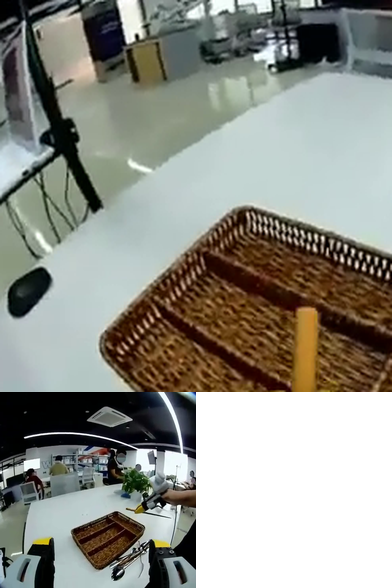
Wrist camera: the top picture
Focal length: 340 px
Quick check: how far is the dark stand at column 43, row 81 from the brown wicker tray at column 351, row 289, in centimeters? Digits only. 73.0
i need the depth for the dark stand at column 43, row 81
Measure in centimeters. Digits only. 67.6
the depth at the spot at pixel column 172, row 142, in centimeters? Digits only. 306.4
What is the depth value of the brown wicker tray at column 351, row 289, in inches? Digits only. 12.8
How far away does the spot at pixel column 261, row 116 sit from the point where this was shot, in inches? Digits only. 31.8
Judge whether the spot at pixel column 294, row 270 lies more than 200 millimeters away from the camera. yes
